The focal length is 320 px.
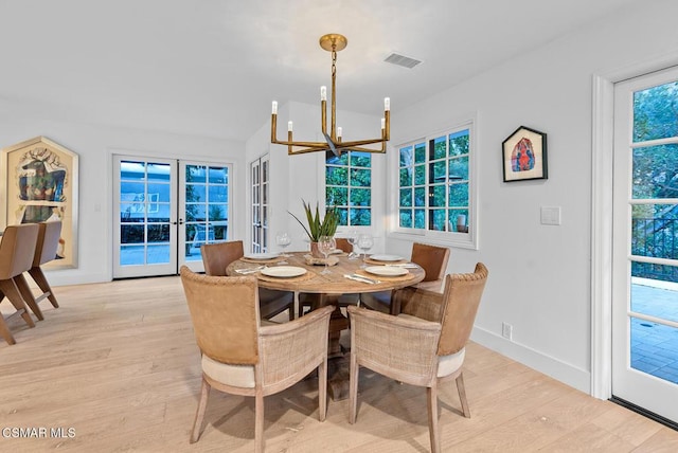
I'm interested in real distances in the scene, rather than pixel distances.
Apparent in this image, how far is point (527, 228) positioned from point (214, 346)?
2.33 metres

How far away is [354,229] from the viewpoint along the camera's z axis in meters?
4.03

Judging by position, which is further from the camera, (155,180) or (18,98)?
(155,180)

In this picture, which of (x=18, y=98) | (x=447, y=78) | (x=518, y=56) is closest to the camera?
(x=518, y=56)

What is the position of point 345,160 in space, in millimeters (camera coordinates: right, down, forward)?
(85, -819, 4016)

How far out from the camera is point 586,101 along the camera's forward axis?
6.95ft

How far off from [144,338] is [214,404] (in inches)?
55.0

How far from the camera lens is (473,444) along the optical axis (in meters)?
1.61

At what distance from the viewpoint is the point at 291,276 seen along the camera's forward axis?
5.84 feet

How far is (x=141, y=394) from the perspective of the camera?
2031 millimetres

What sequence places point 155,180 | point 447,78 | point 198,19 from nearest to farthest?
point 198,19 → point 447,78 → point 155,180

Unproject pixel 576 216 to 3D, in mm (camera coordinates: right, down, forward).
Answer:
(1603, -68, 2188)

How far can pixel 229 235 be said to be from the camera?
602cm

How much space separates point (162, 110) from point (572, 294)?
467cm

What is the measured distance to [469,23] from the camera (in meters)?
2.13

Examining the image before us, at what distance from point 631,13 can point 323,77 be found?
2142 millimetres

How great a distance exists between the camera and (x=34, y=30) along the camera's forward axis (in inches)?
90.0

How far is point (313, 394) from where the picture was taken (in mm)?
2057

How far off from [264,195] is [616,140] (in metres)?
3.98

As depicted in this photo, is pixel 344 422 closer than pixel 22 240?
Yes

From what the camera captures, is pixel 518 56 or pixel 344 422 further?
pixel 518 56

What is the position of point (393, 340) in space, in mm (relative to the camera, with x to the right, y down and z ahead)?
(270, 564, 1608)

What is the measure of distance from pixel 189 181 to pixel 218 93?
2.65 meters
